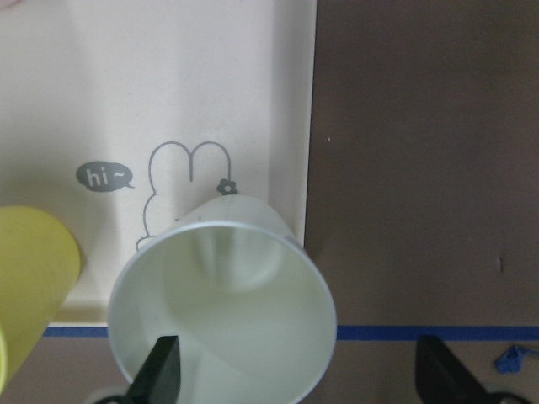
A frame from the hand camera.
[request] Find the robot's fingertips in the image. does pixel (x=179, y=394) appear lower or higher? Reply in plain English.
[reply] In the image, pixel (x=179, y=394) appears lower than the robot's fingertips.
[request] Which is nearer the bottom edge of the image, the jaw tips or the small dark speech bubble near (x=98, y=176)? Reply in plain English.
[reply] The jaw tips are nearer the bottom of the image than the small dark speech bubble near (x=98, y=176).
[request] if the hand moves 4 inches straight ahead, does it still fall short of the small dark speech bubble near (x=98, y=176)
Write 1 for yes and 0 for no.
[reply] 0
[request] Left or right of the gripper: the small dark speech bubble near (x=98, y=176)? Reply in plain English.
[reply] Relative to the end effector, the small dark speech bubble near (x=98, y=176) falls on the left.
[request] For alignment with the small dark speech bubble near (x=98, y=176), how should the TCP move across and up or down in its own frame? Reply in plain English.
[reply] Aligning the claw with the small dark speech bubble near (x=98, y=176) in gripper coordinates takes 4.0 inches left and 2.6 inches up.
